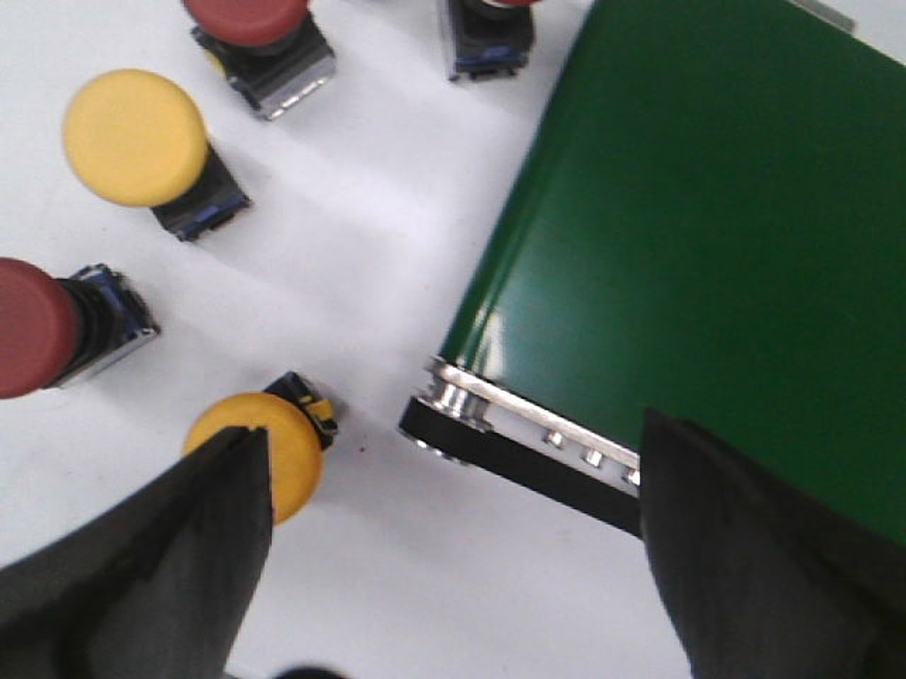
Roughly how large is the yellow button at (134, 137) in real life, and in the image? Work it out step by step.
Physical size ≈ 3.8 cm
Edge pixels: (64, 137), (205, 137)
Size in pixels = 205 − 64 = 141 px
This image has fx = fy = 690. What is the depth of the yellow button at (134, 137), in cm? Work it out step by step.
Distance = focal length × physical size ÷ size in pixels = 690 × 3.8 ÷ 141 = 18.6 cm
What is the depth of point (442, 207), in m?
0.279
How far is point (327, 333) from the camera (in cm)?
27.3
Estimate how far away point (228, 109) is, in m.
0.271
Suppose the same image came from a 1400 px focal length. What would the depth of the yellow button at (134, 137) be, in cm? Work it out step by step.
Distance = focal length × physical size ÷ size in pixels = 1400 × 3.8 ÷ 141 = 37.7 cm
